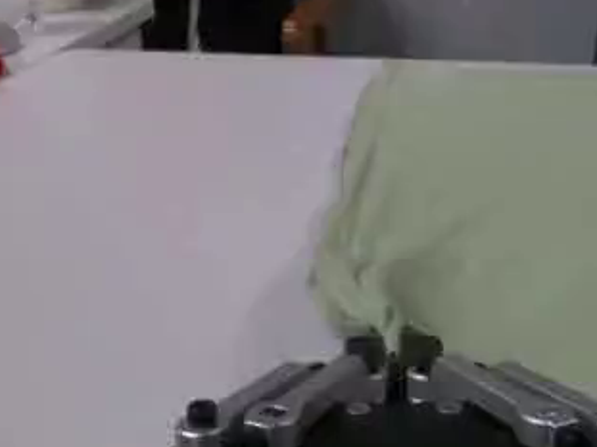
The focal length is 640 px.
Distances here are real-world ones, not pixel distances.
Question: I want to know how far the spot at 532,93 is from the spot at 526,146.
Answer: 4.6 inches

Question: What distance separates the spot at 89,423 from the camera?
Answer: Somewhere near 9.7 inches.

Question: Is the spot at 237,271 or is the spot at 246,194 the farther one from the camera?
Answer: The spot at 246,194 is deeper.

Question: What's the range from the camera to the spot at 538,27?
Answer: The depth is 68.9 inches.

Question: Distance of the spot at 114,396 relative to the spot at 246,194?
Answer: Somewhere around 6.6 inches.

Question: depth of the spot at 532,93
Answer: 20.6 inches from the camera.

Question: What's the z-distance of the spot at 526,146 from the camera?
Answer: It's 17.0 inches away.

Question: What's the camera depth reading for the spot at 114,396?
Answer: Estimated at 10.1 inches.

